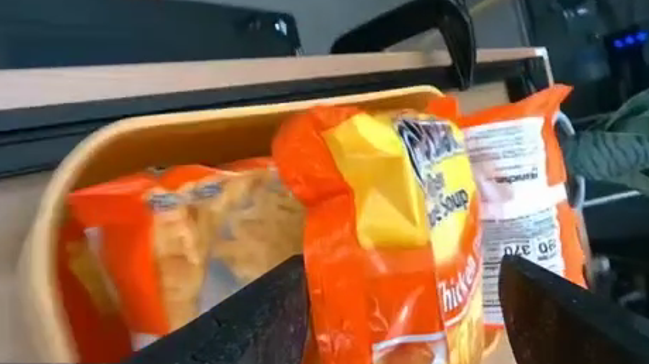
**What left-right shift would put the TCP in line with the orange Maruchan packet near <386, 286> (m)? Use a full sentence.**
The side offset from the fingertips to the orange Maruchan packet near <386, 286> works out to 0.004 m to the left.

